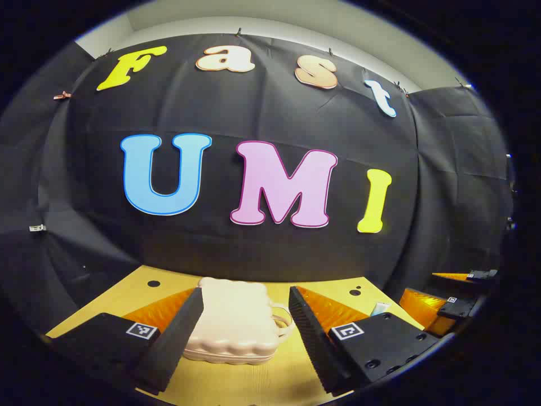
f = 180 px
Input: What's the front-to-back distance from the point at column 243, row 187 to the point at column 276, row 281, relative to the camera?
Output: Close to 12.3 cm.
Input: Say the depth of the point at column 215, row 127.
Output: Maybe 53.6 cm.
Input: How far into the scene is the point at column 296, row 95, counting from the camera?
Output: It's about 58.5 cm away.
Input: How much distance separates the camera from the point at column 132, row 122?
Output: Roughly 45.2 cm.
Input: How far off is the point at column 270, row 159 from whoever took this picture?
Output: Roughly 58.6 cm from the viewpoint.
